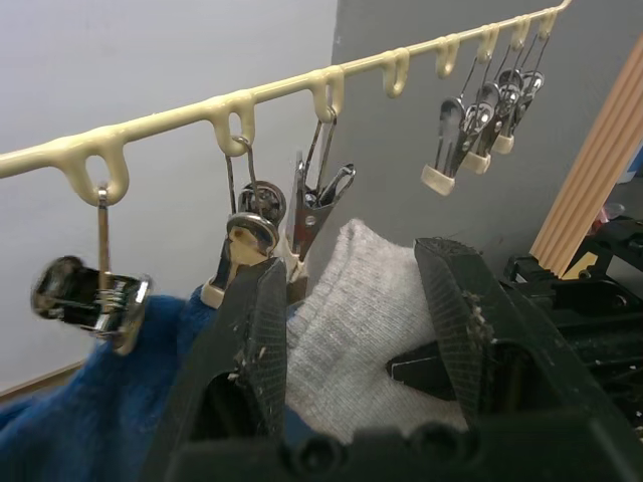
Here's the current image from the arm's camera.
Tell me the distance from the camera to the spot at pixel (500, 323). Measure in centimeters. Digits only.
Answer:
6.9
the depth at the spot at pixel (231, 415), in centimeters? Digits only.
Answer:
6.7
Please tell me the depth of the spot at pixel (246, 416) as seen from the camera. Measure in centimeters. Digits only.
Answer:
6.9
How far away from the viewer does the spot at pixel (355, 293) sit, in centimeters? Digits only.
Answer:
10.7
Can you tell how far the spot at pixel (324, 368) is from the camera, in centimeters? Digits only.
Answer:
10.3
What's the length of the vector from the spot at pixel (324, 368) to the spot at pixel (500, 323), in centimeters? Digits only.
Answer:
5.0
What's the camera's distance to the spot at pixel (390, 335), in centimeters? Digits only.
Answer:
10.3
